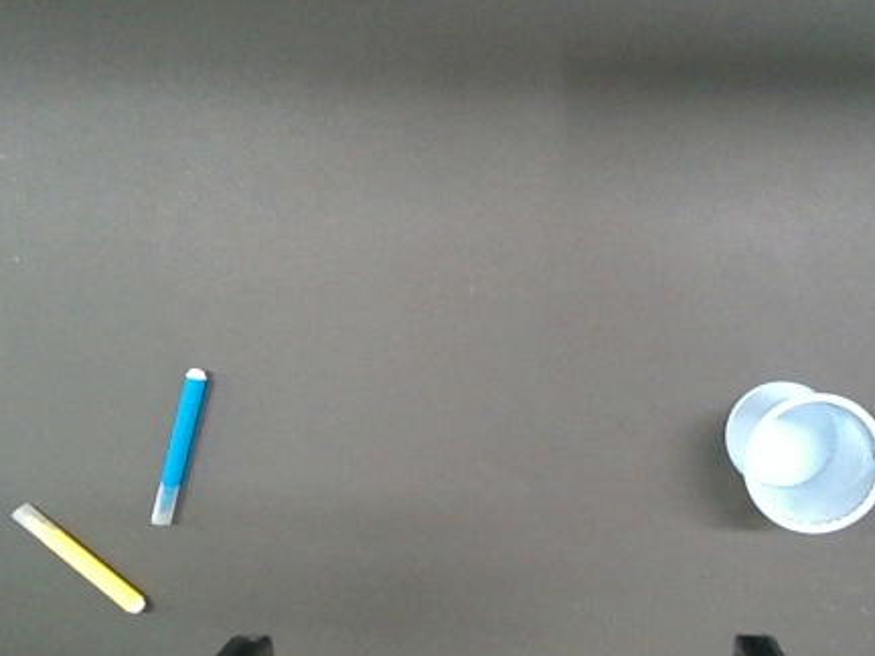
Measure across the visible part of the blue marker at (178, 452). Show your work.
Actual size ≈ 13.4 cm
Edges: (161, 523), (198, 370)
Size in the image = √((198 - 161)² + (523 - 370)²) = 157 px
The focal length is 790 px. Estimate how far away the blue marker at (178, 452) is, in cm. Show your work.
Distance from the camera = focal length · actual size / size in the image = 790 · 13.4 / 157 = 67.4 cm
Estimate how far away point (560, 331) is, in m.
0.599
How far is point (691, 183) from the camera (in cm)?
57.8
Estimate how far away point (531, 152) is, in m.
0.587
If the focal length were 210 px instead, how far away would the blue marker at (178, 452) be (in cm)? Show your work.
Distance from the camera = focal length · actual size / size in the image = 210 · 13.4 / 157 = 17.9 cm
